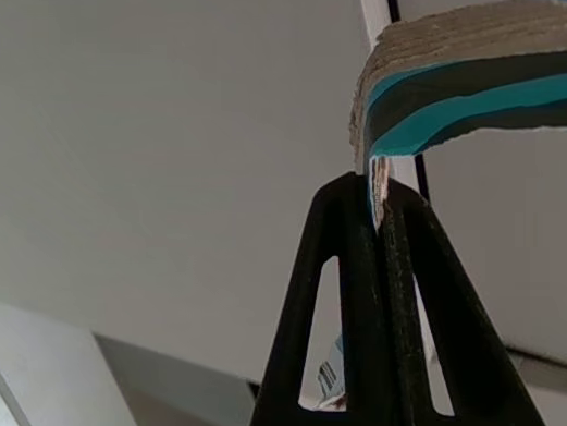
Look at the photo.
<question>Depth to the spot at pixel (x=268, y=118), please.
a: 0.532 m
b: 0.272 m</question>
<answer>b</answer>
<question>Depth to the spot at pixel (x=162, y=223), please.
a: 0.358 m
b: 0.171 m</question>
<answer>a</answer>
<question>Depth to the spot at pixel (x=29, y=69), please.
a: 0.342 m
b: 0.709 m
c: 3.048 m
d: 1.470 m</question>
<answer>a</answer>
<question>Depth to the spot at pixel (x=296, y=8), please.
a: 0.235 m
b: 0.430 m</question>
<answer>a</answer>
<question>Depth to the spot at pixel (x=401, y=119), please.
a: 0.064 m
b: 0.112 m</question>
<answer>b</answer>
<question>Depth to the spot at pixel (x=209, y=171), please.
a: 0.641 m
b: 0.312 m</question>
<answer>b</answer>
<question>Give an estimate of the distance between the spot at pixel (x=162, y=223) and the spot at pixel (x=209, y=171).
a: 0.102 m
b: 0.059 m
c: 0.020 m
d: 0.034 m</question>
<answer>b</answer>
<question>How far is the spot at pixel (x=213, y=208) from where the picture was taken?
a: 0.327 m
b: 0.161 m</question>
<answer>a</answer>
